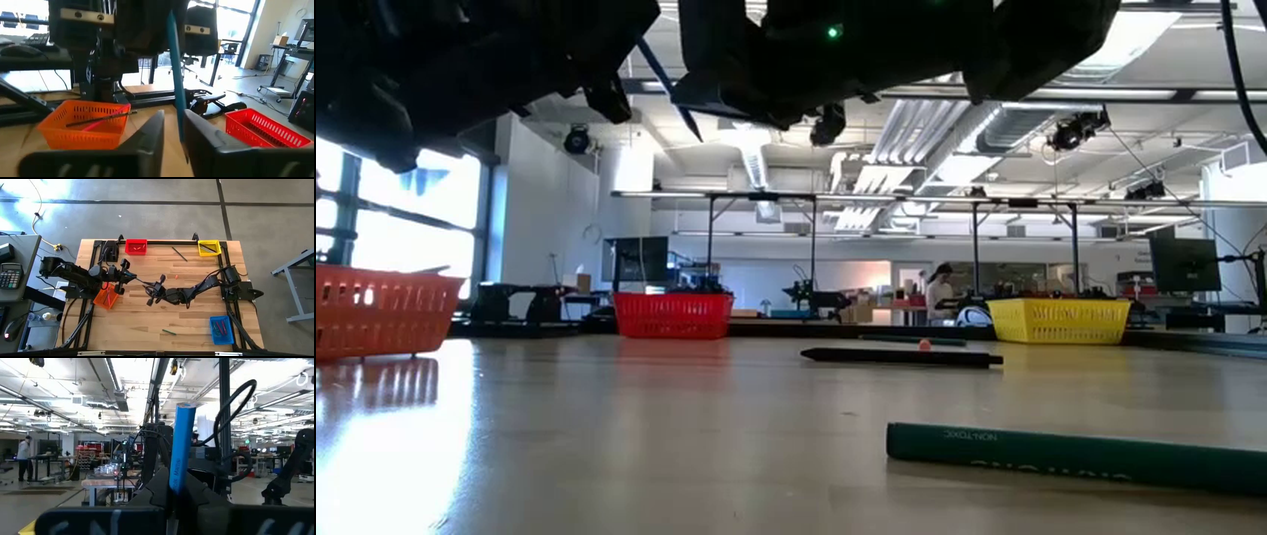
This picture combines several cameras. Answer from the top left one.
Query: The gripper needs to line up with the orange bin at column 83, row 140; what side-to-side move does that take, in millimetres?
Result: left by 152 millimetres
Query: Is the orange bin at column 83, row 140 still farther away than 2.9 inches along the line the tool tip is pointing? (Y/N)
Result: Y
